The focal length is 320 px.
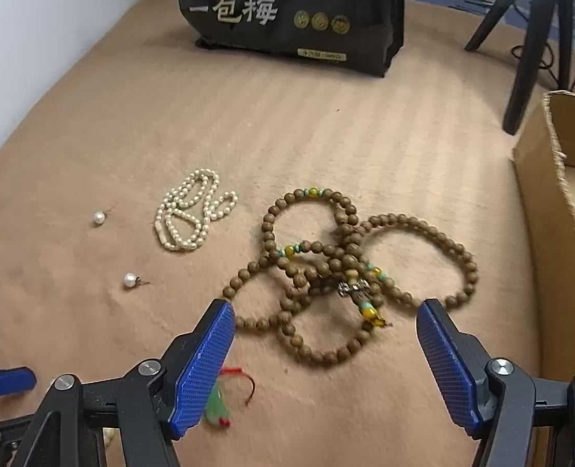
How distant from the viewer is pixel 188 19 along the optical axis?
11.36 inches

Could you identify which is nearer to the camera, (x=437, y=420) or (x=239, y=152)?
(x=437, y=420)

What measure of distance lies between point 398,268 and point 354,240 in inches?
1.20

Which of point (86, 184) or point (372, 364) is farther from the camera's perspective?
point (86, 184)

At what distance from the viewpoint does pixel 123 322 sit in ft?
0.567

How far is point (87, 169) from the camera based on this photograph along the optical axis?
24.3 cm

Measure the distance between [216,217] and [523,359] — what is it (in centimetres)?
19.8

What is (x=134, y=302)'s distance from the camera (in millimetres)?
178

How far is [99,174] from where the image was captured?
0.237 m

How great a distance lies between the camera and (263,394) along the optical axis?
143mm

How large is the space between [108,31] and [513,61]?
2.021 ft

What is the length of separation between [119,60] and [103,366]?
0.379 m

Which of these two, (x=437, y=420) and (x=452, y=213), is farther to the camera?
(x=452, y=213)

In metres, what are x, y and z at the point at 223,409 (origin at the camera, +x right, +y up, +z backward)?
(-0.034, -0.087, -0.139)

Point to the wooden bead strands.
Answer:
(348, 275)

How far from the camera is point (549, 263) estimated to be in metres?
0.123

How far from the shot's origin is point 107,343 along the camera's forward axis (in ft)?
0.550

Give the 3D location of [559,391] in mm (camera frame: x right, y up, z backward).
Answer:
(72, -45, -54)
